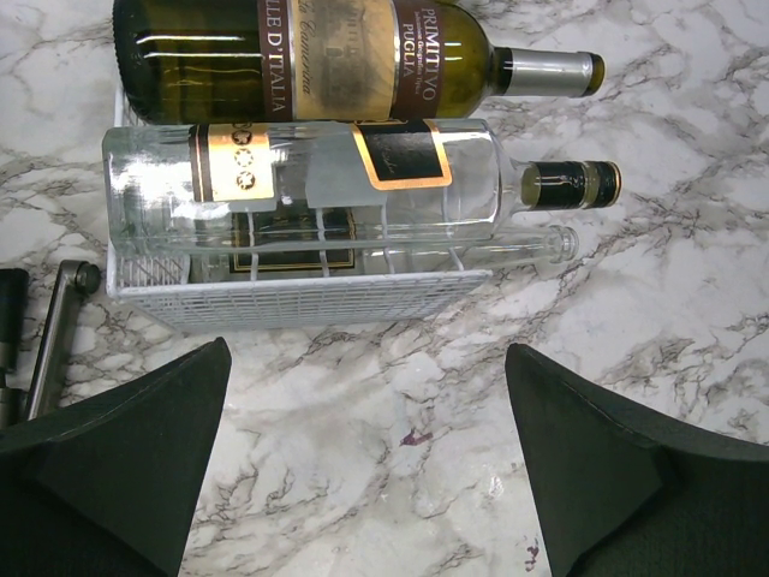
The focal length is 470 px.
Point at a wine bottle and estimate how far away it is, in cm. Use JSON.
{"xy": [198, 60], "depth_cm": 24.2}
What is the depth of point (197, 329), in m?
0.352
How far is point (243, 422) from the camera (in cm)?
36.4
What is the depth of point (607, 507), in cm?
8.2
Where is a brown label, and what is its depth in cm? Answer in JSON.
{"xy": [421, 30], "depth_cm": 25.8}
